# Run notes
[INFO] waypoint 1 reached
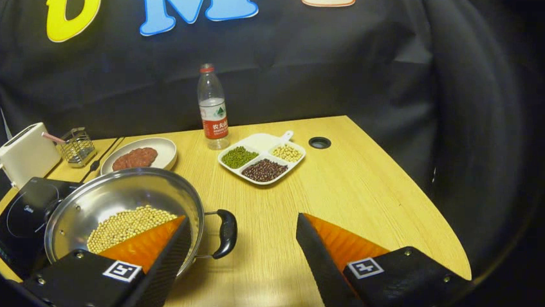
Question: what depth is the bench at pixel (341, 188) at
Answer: 35.8cm

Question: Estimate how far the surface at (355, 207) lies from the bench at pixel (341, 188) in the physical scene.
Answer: 5.5cm

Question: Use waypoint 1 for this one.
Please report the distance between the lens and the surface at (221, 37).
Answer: 45.8cm

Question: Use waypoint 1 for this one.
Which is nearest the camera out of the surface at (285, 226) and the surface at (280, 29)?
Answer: the surface at (285, 226)

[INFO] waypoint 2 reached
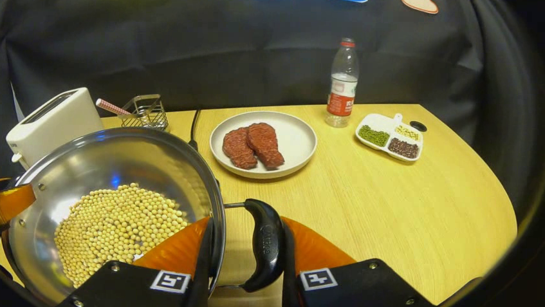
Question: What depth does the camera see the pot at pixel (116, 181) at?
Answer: 20.7cm

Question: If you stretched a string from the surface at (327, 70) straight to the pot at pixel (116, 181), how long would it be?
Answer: 55.3cm

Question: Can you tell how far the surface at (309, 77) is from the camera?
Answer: 51.6cm

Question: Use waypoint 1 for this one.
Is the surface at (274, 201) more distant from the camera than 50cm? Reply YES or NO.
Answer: NO

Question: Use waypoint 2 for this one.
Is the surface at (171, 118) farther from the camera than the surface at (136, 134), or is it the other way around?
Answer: the surface at (171, 118)

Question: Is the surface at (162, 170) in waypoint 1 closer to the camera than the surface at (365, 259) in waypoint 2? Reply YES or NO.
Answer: NO

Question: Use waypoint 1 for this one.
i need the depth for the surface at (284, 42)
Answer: 48.4cm

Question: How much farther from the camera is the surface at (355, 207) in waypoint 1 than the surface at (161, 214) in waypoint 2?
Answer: 12.7cm

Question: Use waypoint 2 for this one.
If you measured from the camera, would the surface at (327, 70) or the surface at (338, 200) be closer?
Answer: the surface at (338, 200)

